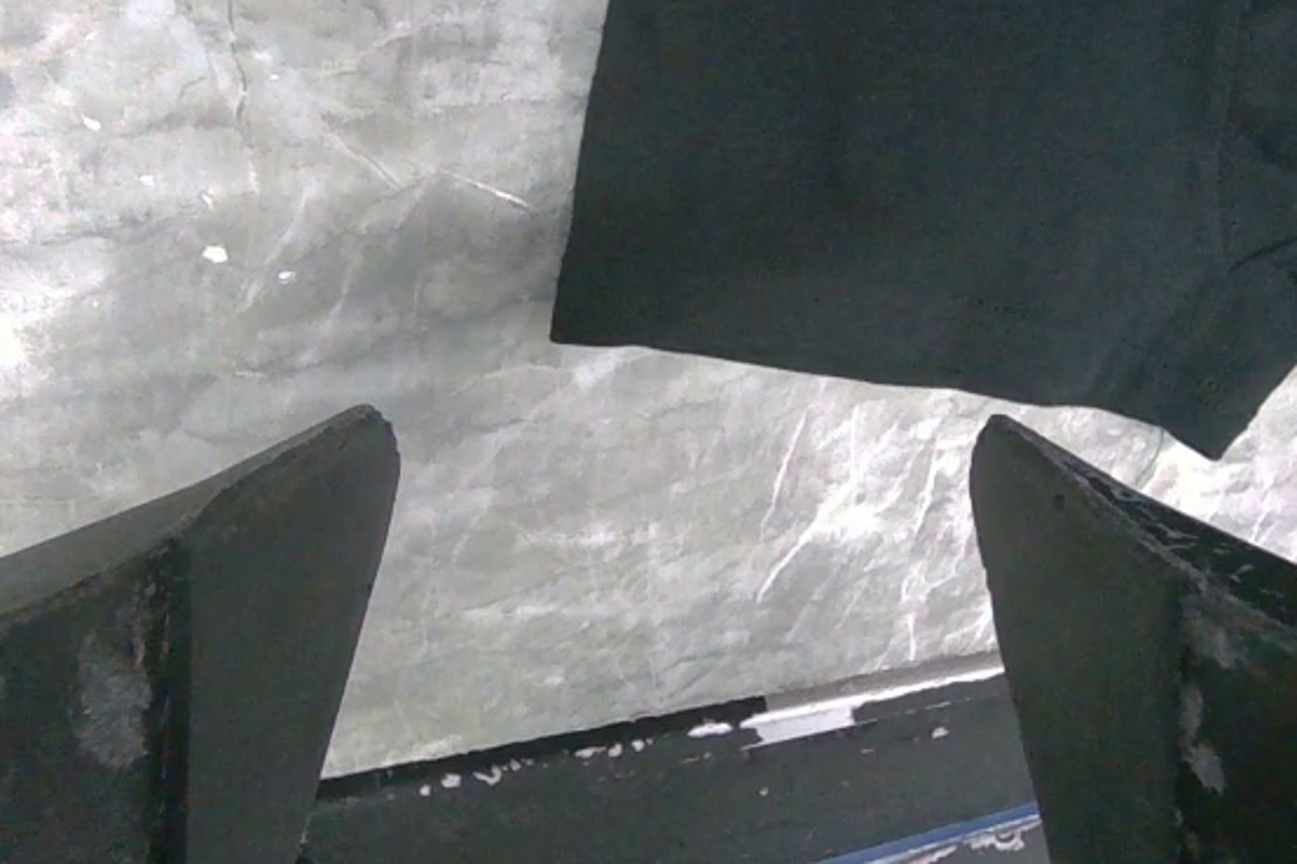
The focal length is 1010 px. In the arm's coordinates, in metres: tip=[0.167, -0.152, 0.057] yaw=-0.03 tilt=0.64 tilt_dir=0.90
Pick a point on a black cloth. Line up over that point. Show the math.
Black cloth: pixel (1138, 45)
Spot straight below the gripper: (581, 311)
Gap right in the picture ≈ 0.122 m
Gap up in the picture ≈ 0.045 m
Picture right, in the arm's axes = (cos(yaw), sin(yaw)) = (cos(-0.03), sin(-0.03)) = (1.000, -0.030)
Picture up, in the arm's axes = (-sin(yaw), cos(yaw)) = (0.030, 1.000)
Move = gap right · picture right + gap up · picture up = 0.122 · (1.000, -0.030) + 0.045 · (0.030, 1.000) = (0.123, 0.041) m
Target = tip + move = (0.167, -0.152) + (0.123, 0.041) = (0.290, -0.111) m
Length of the move = √(0.123² + 0.041²) = 0.130 m
Lined up to begin with (within 0.02 m)? 0.130 ≥ 0.02, so no
